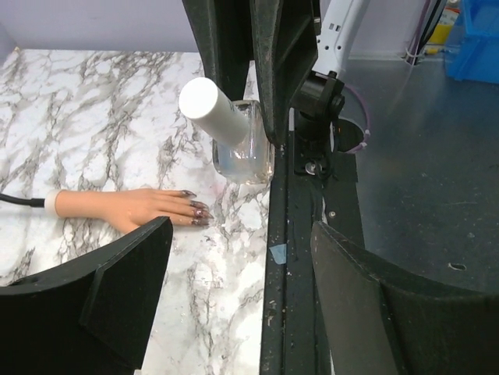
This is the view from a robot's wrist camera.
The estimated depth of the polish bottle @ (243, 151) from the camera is 13 centimetres.
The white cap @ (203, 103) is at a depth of 10 centimetres.
